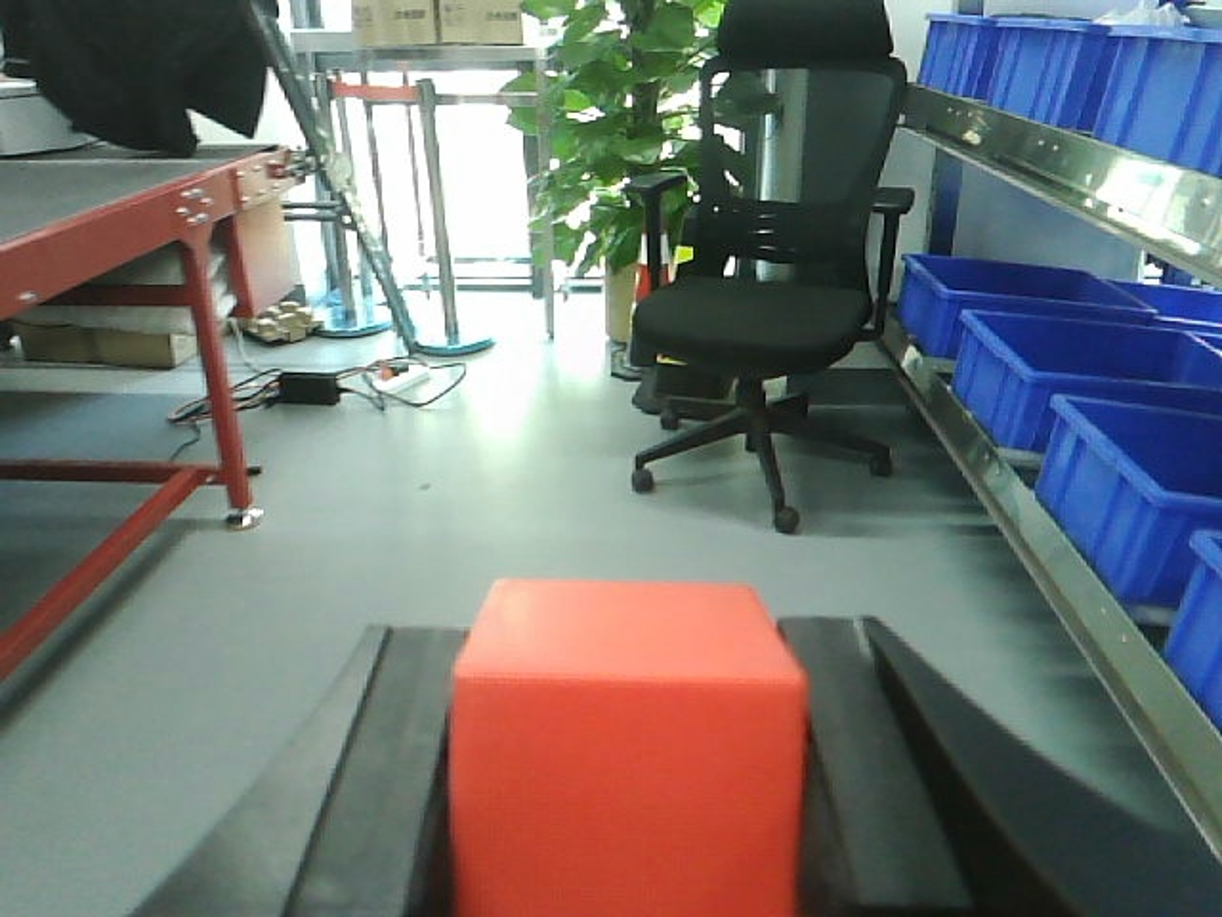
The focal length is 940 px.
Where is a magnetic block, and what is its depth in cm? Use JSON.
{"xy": [631, 715], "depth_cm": 8.2}
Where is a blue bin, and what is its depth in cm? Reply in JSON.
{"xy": [1131, 476], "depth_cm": 119.1}
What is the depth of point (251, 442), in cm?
253.8
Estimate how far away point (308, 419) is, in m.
2.674
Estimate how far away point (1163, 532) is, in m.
1.167
